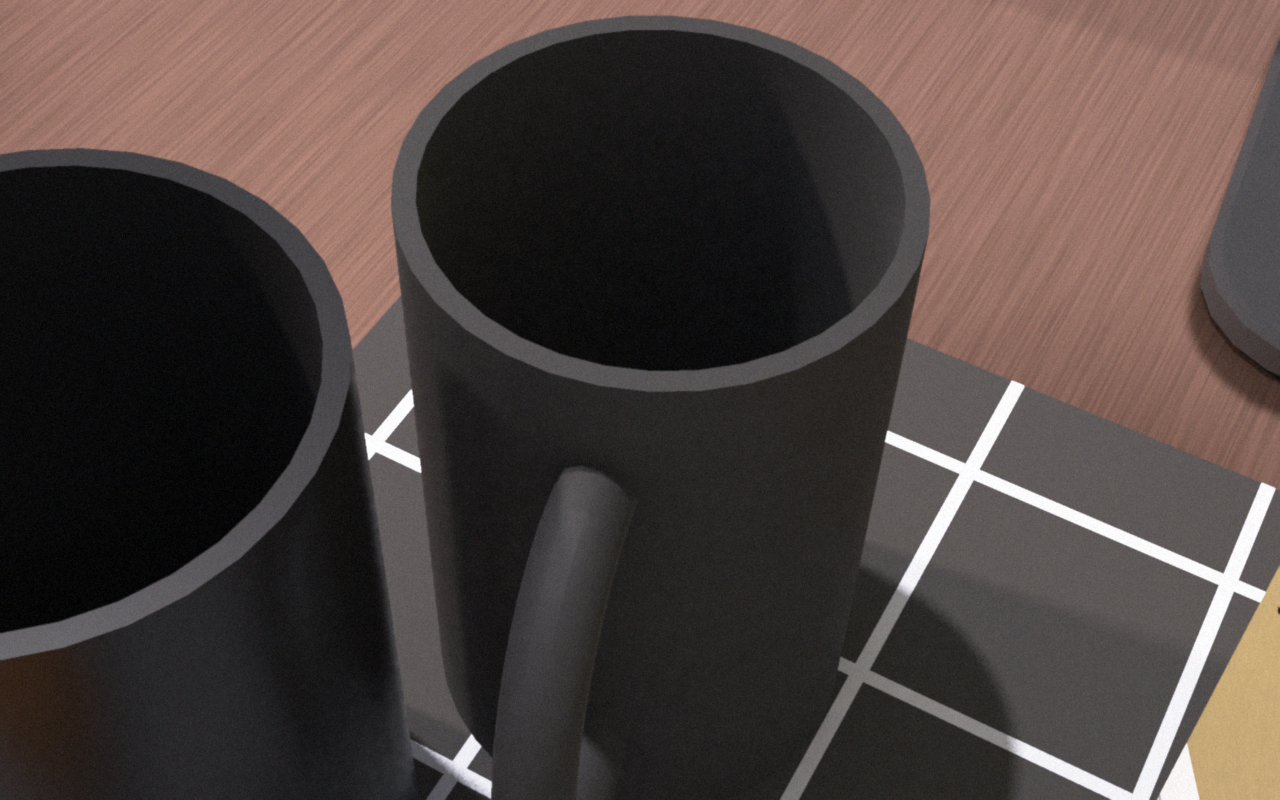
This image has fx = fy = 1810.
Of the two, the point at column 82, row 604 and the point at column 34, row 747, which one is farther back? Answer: Of the two, the point at column 82, row 604 and the point at column 34, row 747, the farther is the point at column 82, row 604.
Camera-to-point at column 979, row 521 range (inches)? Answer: The point at column 979, row 521 lies at roughly 12.5 inches from the camera.
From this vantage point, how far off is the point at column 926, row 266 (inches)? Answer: The camera sees the point at column 926, row 266 at a depth of 14.1 inches.
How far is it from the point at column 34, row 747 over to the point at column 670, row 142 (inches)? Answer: Measured in 3D, the distance from the point at column 34, row 747 to the point at column 670, row 142 is 4.8 inches.
